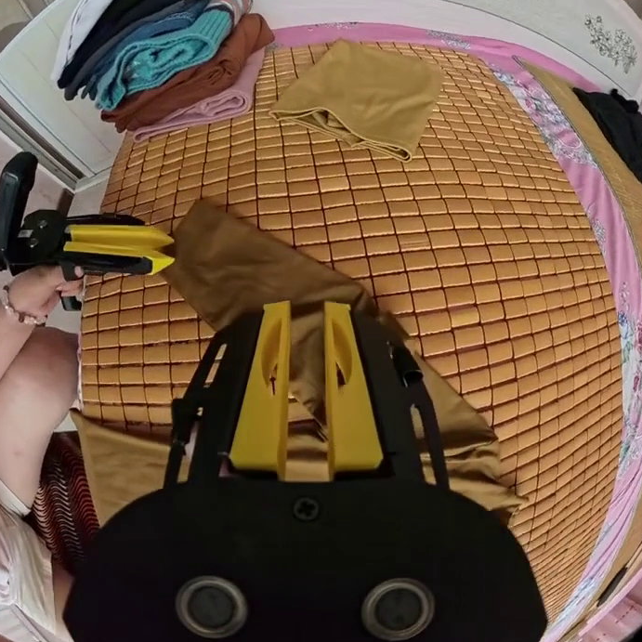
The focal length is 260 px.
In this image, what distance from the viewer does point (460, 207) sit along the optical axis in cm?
31.6

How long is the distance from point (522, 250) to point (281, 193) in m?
0.354

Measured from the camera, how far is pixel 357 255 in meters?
0.305

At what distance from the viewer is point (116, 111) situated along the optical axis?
0.259 m

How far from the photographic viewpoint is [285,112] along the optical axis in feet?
1.072

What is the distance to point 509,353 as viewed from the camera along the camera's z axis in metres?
0.287

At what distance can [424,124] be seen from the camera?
1.075ft

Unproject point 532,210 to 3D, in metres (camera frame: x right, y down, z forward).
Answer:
(0.351, -0.173, 0.321)

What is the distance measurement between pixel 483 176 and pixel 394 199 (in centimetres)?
17.2

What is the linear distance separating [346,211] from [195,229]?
0.669ft

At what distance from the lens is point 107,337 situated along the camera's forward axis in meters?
0.295

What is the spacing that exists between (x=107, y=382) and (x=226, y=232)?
0.884 feet

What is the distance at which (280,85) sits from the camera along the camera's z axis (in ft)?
1.198

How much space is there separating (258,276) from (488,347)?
0.295 m

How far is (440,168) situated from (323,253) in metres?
0.230

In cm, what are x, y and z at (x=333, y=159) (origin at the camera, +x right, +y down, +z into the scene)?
(1.9, -23.1, 33.2)

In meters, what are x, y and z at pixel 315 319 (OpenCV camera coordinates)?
(-0.006, -0.002, 0.283)

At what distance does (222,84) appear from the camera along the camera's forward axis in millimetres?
278
